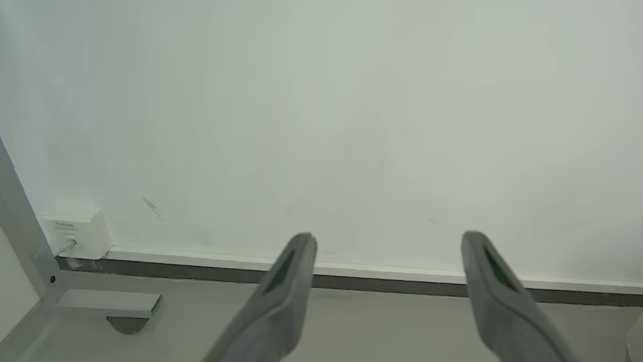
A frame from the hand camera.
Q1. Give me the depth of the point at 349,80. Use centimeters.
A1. 59.4 cm

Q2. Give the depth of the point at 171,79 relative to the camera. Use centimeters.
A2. 63.4 cm

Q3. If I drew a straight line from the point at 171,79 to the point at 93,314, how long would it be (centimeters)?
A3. 42.2 cm

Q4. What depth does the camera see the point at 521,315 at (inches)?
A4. 2.7 in

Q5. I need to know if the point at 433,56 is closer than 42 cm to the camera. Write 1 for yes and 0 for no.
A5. 0

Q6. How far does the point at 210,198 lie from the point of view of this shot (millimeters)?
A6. 729 mm

